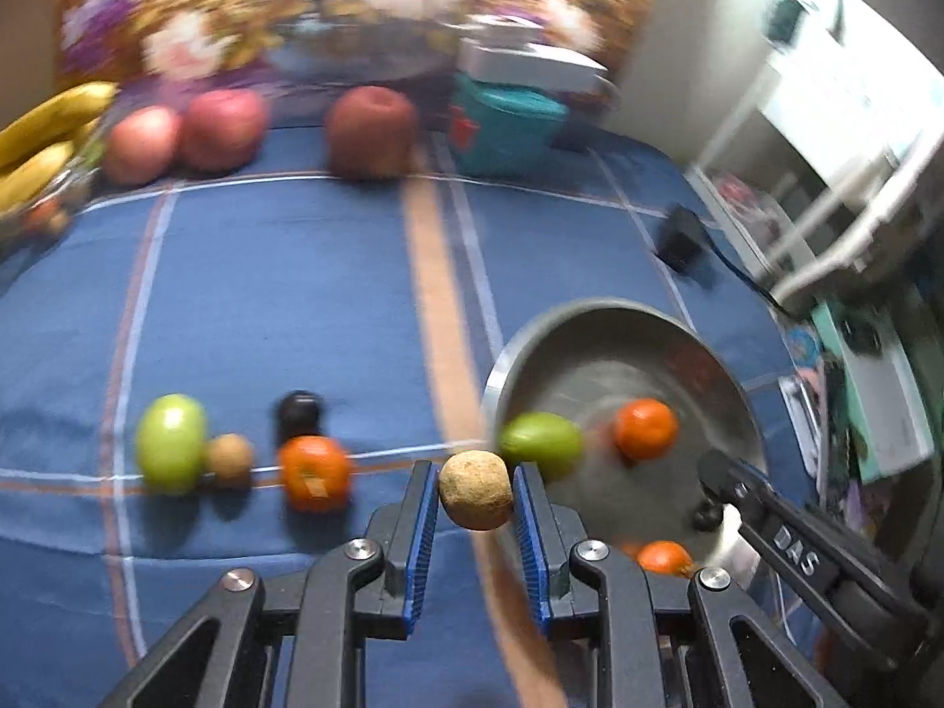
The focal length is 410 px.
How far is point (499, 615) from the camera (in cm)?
18.1
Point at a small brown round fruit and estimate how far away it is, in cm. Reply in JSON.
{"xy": [475, 489], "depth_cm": 11.4}
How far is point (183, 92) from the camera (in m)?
0.23
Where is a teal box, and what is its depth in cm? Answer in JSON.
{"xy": [504, 125], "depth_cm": 29.1}
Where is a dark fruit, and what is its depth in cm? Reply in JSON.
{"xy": [299, 413], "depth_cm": 18.4}
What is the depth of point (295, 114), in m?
0.30
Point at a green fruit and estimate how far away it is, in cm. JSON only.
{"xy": [171, 442], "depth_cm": 14.5}
